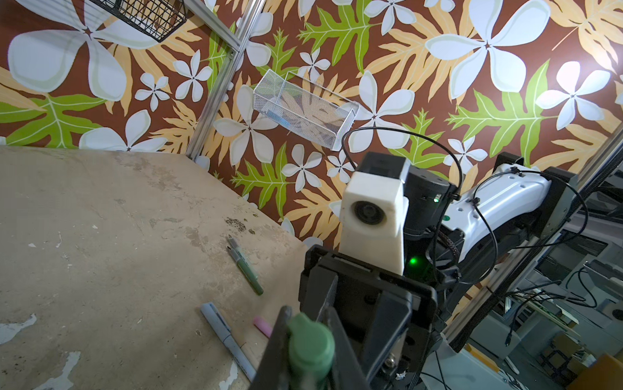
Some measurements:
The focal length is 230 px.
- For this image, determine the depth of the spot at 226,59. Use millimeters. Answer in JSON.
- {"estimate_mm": 751}
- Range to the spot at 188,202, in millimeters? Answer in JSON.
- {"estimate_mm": 538}
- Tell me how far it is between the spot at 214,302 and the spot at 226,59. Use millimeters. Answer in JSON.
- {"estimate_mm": 715}
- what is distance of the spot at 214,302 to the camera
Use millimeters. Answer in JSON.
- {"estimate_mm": 352}
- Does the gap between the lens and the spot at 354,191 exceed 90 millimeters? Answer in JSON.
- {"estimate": true}
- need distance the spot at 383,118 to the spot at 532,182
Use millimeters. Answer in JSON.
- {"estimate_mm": 410}
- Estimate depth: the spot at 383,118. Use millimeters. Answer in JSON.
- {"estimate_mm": 674}
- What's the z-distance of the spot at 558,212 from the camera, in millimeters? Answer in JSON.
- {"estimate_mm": 327}
